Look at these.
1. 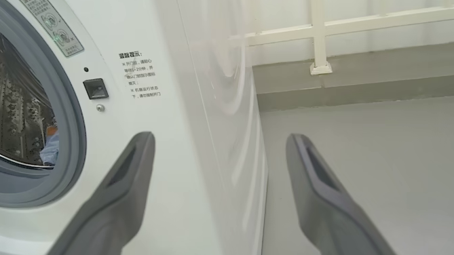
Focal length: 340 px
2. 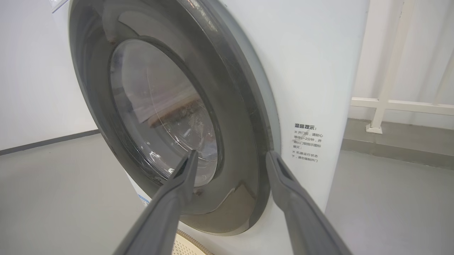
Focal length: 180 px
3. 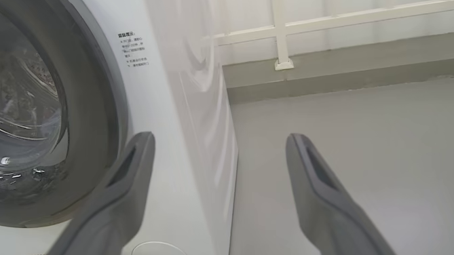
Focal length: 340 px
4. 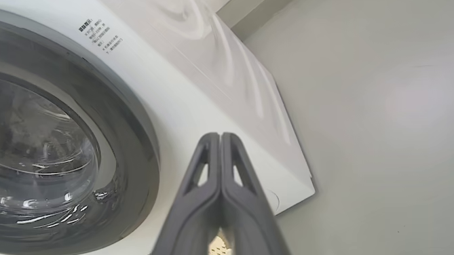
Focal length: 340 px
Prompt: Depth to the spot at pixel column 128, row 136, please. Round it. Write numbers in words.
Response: eighteen inches

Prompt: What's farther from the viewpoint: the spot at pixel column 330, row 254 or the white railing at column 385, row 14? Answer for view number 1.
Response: the white railing at column 385, row 14

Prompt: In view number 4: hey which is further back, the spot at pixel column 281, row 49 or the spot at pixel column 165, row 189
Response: the spot at pixel column 281, row 49

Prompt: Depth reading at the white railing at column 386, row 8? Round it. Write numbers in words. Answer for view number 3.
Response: fifty inches

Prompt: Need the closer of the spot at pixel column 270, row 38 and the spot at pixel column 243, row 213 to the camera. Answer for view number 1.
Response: the spot at pixel column 243, row 213

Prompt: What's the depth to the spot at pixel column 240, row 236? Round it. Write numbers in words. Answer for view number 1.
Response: twenty inches

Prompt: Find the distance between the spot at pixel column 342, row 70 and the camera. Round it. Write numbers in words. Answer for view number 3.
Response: fifty inches

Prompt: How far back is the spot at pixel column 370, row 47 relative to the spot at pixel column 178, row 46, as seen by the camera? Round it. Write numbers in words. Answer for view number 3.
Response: thirty-six inches

